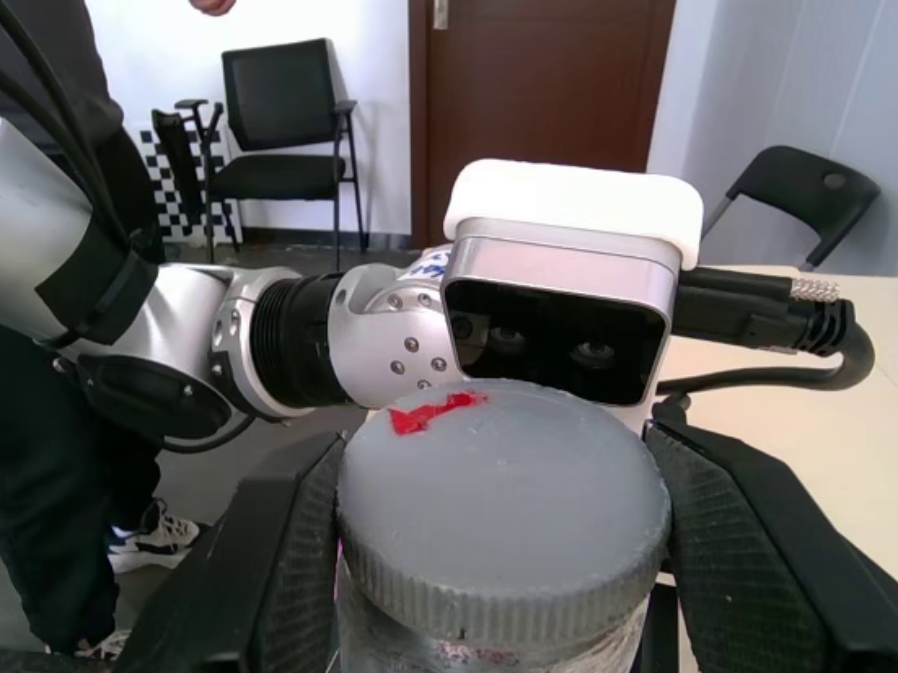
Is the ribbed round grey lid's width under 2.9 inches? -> yes
